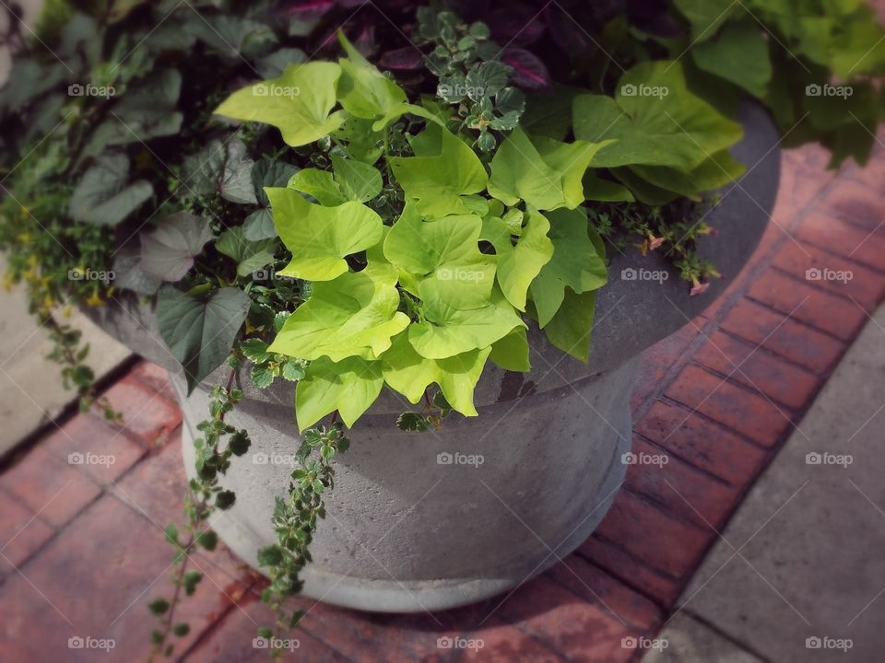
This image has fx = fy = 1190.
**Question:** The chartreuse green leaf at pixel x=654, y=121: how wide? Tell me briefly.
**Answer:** 0.1 meters or so.

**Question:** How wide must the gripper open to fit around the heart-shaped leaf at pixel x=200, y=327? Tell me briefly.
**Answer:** Just about 0.1 meters.

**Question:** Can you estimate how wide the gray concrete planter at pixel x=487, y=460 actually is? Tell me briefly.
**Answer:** The gray concrete planter at pixel x=487, y=460: about 0.7 meters.

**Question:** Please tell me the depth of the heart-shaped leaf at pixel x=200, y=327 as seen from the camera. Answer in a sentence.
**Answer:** The heart-shaped leaf at pixel x=200, y=327 sits about 1.2 meters away.

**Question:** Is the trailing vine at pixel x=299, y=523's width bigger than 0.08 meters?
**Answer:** no

